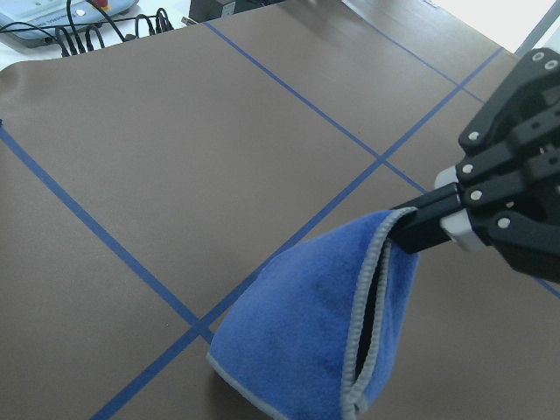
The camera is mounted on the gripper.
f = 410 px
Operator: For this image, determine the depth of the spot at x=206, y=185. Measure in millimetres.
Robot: About 491 mm.
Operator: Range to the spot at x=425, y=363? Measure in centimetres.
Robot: About 43.2 cm.
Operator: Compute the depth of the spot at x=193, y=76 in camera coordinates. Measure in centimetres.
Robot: About 61.8 cm.
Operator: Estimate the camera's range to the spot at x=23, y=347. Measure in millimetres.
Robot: About 326 mm.
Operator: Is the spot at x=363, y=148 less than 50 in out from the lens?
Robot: Yes.
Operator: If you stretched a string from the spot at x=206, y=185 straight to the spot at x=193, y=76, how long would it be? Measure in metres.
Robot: About 0.220 m.
